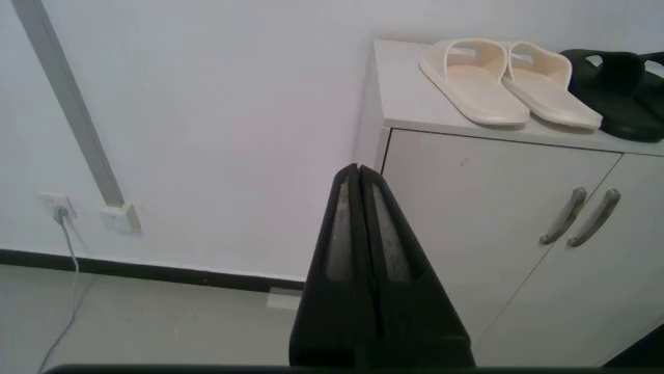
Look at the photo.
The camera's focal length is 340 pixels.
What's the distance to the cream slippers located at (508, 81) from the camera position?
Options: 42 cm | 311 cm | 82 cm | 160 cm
42 cm
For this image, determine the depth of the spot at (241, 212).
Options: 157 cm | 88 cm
88 cm
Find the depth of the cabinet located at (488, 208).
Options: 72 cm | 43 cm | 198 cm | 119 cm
43 cm
